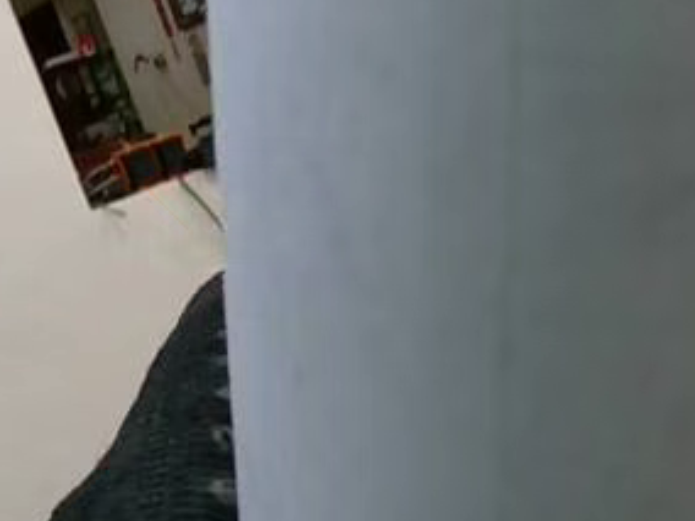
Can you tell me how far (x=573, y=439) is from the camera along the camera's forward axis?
0.061 meters

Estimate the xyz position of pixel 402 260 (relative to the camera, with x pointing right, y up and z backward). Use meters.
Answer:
(0.003, 0.000, -0.061)

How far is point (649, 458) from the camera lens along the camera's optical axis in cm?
6.1

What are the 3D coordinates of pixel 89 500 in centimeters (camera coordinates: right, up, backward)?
(-1.7, -1.6, -6.7)

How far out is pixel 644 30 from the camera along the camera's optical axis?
0.054m

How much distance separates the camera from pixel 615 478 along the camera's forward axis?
0.201ft

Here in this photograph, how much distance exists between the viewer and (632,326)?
59mm

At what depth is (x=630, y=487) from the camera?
2.42 inches

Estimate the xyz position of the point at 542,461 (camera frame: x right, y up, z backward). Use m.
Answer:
(0.012, -0.012, -0.061)

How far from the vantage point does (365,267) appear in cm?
6.2

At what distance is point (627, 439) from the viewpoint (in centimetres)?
6.1

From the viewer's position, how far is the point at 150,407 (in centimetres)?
7.4
